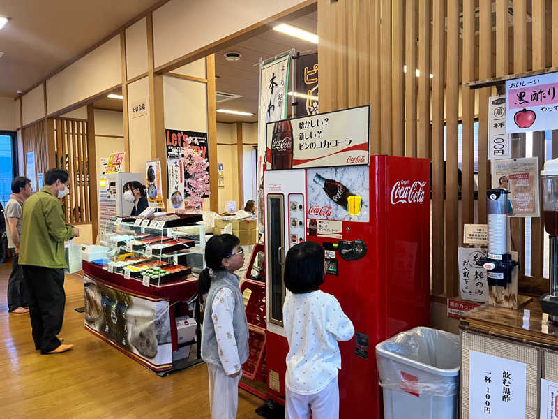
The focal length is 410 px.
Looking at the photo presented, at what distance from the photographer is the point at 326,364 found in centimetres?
189

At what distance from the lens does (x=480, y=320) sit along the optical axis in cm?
168

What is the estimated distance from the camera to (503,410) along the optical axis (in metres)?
1.62

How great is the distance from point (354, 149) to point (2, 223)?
14.5 feet

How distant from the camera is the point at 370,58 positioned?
2.68 meters

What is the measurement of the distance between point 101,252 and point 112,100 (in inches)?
235

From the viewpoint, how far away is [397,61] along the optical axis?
8.30ft

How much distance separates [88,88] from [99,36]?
93 centimetres

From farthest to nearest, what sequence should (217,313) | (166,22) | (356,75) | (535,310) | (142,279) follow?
(166,22)
(142,279)
(356,75)
(217,313)
(535,310)

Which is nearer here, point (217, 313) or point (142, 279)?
point (217, 313)

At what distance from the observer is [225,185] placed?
13.5 m

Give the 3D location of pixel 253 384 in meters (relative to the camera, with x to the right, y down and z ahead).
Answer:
(-0.20, 1.35, 3.16)

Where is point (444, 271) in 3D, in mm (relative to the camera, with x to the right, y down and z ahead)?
(1043, 389, 2566)

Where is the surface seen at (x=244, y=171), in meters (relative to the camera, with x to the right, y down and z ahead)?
(-1.15, -1.26, 13.52)

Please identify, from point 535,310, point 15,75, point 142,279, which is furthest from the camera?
point 15,75

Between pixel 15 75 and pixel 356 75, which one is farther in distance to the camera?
pixel 15 75

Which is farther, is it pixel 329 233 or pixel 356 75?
pixel 356 75

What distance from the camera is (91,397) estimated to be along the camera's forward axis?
301cm

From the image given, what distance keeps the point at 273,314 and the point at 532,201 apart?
5.26 feet

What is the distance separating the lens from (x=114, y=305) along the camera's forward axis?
3754 millimetres

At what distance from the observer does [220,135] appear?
13328mm

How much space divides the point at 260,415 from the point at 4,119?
1017cm

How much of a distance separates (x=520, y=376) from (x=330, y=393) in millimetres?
808
